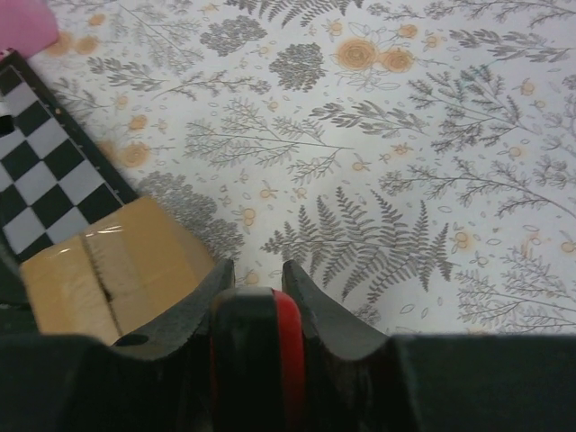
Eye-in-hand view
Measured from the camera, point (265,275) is 33.7 cm away.
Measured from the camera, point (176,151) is 38.9 cm away.
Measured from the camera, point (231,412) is 7.9 cm away.
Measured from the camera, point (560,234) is 32.6 cm away.
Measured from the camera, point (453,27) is 40.6 cm away.
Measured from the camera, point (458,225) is 33.6 cm away.
